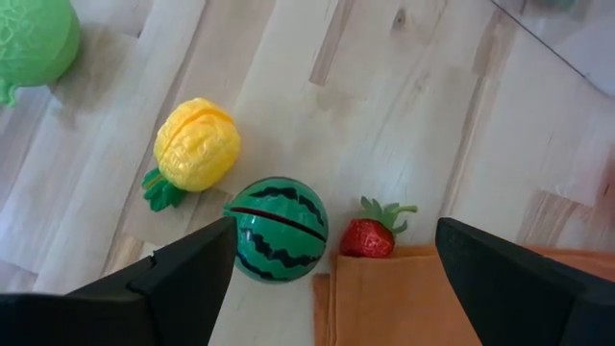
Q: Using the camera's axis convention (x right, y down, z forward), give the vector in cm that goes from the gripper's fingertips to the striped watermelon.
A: (-2.7, 0.9, 5.6)
